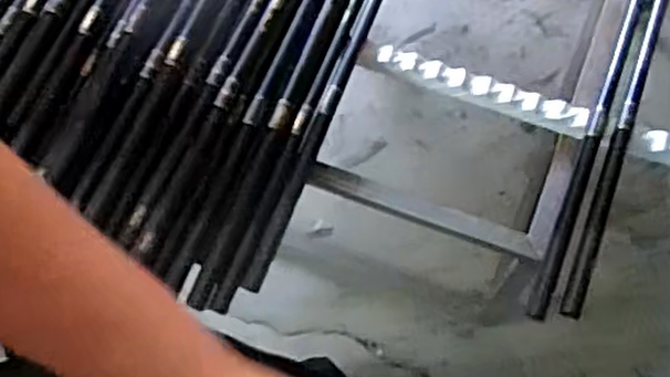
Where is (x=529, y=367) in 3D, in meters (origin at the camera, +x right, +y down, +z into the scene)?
(0.302, 0.278, 1.179)

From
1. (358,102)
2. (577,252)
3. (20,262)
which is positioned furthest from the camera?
(358,102)

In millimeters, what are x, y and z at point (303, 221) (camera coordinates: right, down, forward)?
(-51, 55, 1276)

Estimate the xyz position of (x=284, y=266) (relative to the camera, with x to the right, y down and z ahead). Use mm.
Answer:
(-81, 127, 1250)

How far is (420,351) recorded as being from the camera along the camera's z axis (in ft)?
3.912

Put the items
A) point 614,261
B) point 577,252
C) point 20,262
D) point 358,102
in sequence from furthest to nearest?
point 358,102 → point 614,261 → point 577,252 → point 20,262

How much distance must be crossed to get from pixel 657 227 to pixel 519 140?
10.22 inches

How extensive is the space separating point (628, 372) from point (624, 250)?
0.190 m

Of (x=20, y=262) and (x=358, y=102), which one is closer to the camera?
(x=20, y=262)

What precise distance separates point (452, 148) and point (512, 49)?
8.39 inches

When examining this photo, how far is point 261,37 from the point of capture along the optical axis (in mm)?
798

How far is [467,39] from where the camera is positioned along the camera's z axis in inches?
53.09

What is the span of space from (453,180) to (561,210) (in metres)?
0.513

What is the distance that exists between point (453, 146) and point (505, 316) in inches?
11.92

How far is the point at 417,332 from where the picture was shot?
1.198 metres

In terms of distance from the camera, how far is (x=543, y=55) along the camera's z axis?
132.4cm

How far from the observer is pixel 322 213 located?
1275 mm

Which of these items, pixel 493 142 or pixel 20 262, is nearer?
pixel 20 262

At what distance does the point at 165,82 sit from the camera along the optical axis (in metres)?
0.781

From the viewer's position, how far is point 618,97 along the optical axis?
0.770 m

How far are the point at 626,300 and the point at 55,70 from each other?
0.894 metres

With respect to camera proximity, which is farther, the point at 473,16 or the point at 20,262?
the point at 473,16

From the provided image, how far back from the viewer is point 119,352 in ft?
1.125
